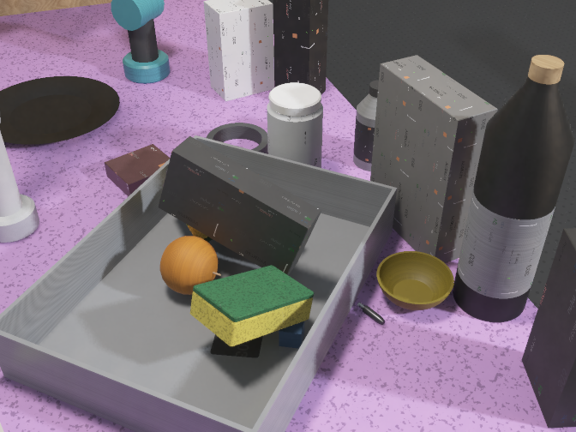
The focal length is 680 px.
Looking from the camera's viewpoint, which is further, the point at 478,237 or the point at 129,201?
the point at 129,201

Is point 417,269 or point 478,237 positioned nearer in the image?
point 478,237

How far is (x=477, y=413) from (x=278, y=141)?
1.425 feet

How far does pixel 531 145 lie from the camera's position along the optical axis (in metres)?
0.645

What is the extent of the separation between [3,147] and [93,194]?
162mm

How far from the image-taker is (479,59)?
2.708m

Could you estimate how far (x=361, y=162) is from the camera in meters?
1.033

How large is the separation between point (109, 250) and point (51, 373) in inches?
7.73

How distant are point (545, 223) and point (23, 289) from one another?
61.1 centimetres

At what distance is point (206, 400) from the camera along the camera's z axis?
27.84 inches

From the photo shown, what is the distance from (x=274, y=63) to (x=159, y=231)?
393 mm

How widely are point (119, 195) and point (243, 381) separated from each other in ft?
1.261

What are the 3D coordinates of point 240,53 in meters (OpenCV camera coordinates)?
(-0.080, -0.276, 1.163)

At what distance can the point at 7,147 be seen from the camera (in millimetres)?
1089

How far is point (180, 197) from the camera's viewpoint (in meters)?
0.799

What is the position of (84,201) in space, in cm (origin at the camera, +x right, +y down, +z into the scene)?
(-28.7, -2.0, 97.7)

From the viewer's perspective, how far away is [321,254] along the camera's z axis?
2.897ft

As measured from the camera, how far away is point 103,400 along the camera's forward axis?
673mm

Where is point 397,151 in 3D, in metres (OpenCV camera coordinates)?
(0.138, -0.082, 0.859)

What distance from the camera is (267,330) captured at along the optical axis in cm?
71.3
